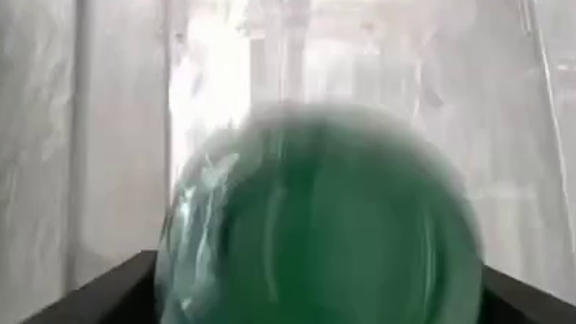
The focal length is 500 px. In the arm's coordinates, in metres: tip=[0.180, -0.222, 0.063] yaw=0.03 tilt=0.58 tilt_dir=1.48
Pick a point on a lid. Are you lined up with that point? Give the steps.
Lid: at (322, 262)
Spot straight below the gripper: (302, 276)
Error right in the image ≈ -0.001 m
Error up in the image ≈ 0.000 m
Image right, in the arm's axes = (cos(yaw), sin(yaw)) = (cos(0.03), sin(0.03)) = (1.000, 0.030)
Image up, in the arm's axes = (-sin(yaw), cos(yaw)) = (-0.030, 1.000)
Move = error right * image right + error up * image up = -0.001 * (1.000, 0.030) + 0.000 * (-0.030, 1.000) = (-0.001, 0.000) m
New position = tip + move = (0.180, -0.222) + (-0.001, 0.000) = (0.179, -0.222) m
Distance to move = sqrt((-0.001)^2 + 0.000^2) = 0.001 m
Lined up (within 0.02 m)? 0.001 < 0.02, so yes
